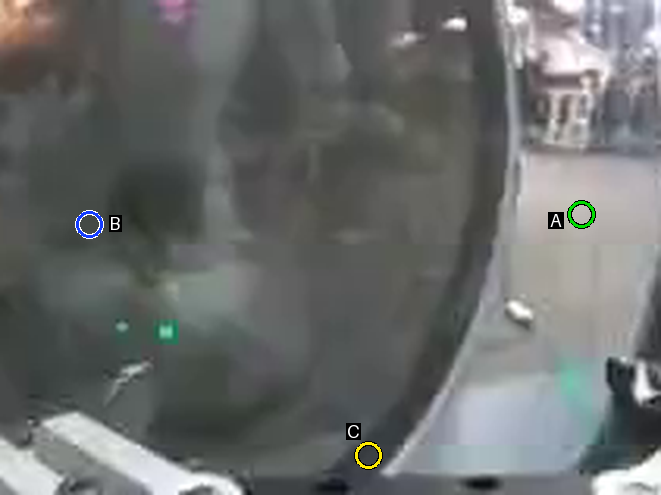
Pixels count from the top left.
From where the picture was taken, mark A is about 410 mm away.
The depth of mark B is 541 mm.
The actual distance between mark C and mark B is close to 195 mm.
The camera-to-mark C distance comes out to 451 mm.
